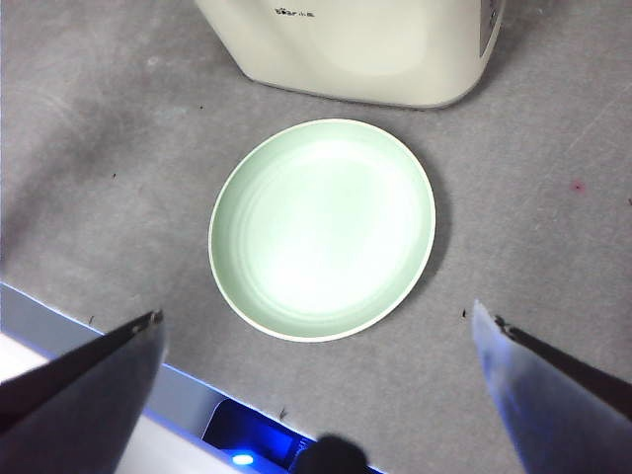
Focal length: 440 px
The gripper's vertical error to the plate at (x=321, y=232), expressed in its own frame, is 7 centimetres down.
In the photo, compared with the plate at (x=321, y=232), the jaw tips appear lower.
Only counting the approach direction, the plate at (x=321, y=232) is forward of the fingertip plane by 25 centimetres.
